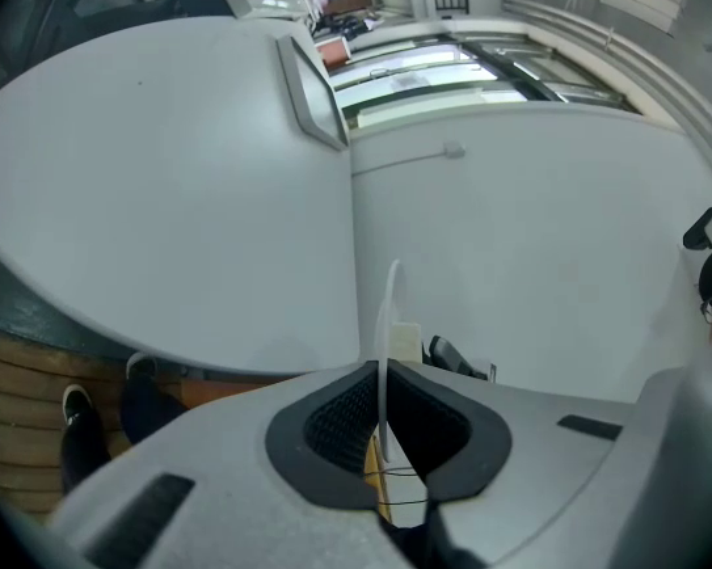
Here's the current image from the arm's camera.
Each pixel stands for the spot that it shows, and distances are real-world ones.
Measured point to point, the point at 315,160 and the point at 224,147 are 31.2 cm apart.
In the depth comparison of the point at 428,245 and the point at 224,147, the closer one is the point at 224,147.
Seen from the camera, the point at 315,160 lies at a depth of 46.1 cm.
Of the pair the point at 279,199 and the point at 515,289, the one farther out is the point at 515,289.
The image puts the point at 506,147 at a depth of 67.6 cm.
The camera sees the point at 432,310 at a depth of 64.6 cm.
